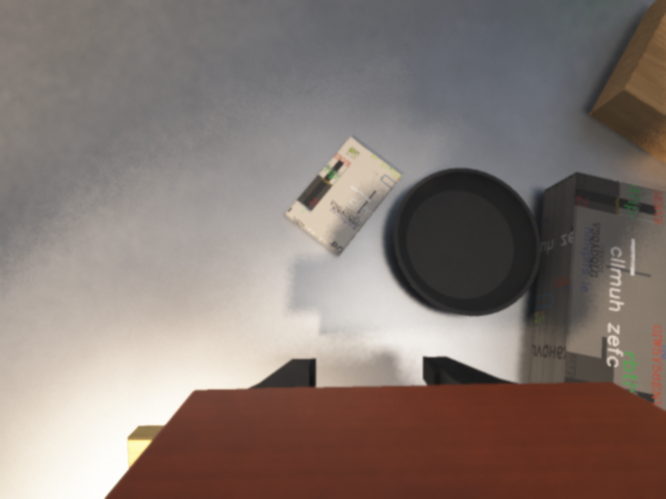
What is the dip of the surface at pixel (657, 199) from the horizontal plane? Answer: Approx. 0°.
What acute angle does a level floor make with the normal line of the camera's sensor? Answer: Approx. 77°.
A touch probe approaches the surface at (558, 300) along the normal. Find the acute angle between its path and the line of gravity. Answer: Approx. 90°.
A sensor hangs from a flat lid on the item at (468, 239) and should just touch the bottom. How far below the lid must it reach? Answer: Approx. 0.8cm.
